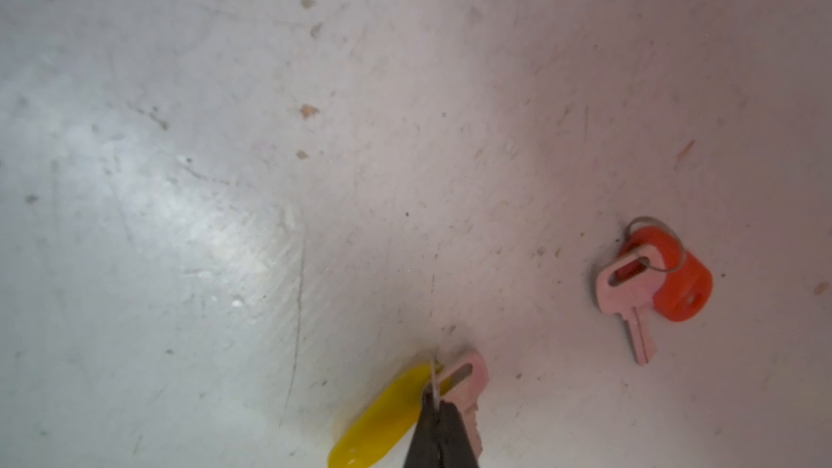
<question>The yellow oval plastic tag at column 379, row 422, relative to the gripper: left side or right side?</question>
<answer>left</answer>
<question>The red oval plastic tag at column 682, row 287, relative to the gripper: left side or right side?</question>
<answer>right</answer>
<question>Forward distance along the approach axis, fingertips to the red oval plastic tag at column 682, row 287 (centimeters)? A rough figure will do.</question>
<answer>3</answer>
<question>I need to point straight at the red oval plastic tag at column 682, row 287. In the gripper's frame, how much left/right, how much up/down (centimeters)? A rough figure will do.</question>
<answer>9 right; 2 up</answer>
